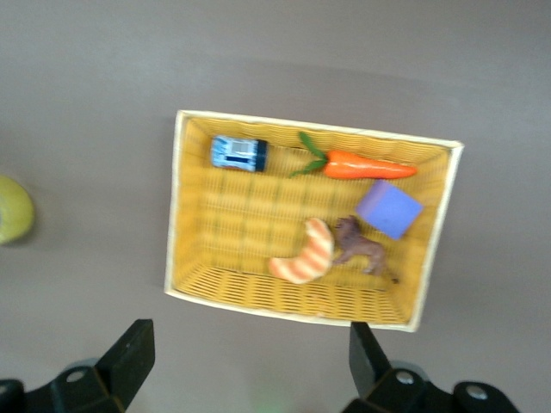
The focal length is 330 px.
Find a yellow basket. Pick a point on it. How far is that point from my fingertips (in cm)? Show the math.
Where the fingertips would meet: at (255, 329), depth ≈ 16.4 cm
Yellow basket: at (234, 218), depth ≈ 54.5 cm
Ahead = object depth - fingertip depth = 54.5 - 16.4 = 38.1 cm
Right of the fingertips ≈ -5.9 cm
Down from the fingertips ≈ -4.2 cm
Total distance = sqrt(ahead^2 + right^2 + down^2) = sqrt(38.1^2 + (-5.9)^2 + (-4.2)^2) = 38.8 cm
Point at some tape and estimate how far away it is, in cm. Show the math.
Location: (15, 204)
Opposite edges: (17, 183), (17, 237)
Size in pixels = 237 - 183 = 54 px
Actual size ≈ 8.9 cm
Depth = focal length * actual size / size in pixels = 330 * 8.9 / 54 = 54.4 cm
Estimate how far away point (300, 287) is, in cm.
55.2
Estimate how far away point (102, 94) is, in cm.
51.3
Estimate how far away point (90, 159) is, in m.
0.535
